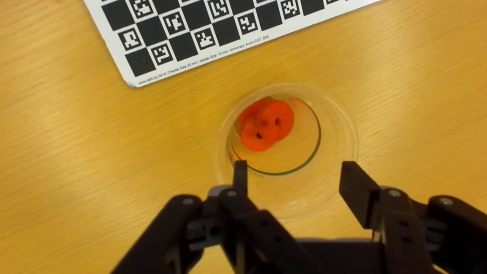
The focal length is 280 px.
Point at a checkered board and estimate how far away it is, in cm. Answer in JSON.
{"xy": [166, 36], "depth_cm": 24.0}
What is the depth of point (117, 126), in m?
0.267
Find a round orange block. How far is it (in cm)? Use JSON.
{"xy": [274, 119], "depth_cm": 26.2}
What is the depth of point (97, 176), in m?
0.280
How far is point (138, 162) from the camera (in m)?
0.280
